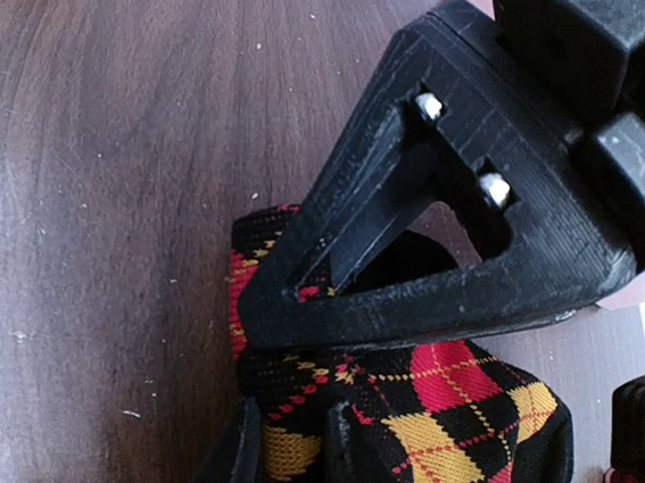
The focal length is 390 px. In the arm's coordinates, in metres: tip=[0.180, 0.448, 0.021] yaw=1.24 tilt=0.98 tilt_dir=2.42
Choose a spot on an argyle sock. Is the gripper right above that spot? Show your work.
Argyle sock: pixel (436, 414)
Spot straight below the gripper: (292, 414)
Offset right in the image ≈ 0.062 m
Offset up in the image ≈ -0.007 m
Image right, in the arm's axes = (cos(yaw), sin(yaw)) = (cos(1.24), sin(1.24)) = (0.325, 0.946)
Image up, in the arm's axes = (-sin(yaw), cos(yaw)) = (-0.946, 0.325)
Move = offset right × image right + offset up × image up = 0.062 × (0.325, 0.946) + (-0.007) × (-0.946, 0.325) = (0.027, 0.056) m
Goal = tip + move = (0.180, 0.448) + (0.027, 0.056) = (0.207, 0.504) m
Length of the move = √(0.027² + 0.056²) = 0.062 m
Lined up (within 0.02 m)? 0.062 ≥ 0.02, so no
